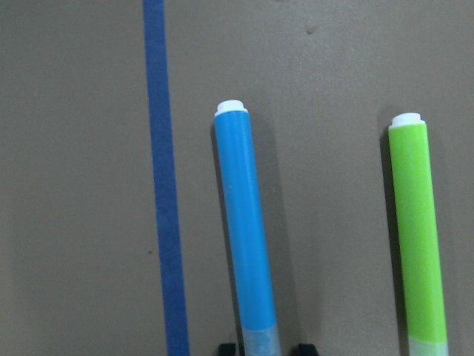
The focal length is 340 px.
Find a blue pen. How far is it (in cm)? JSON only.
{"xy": [232, 119], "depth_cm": 14.7}
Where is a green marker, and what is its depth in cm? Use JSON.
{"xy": [407, 131], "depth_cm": 14.8}
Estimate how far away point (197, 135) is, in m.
0.160
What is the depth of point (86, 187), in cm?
15.8
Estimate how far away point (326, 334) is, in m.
0.154
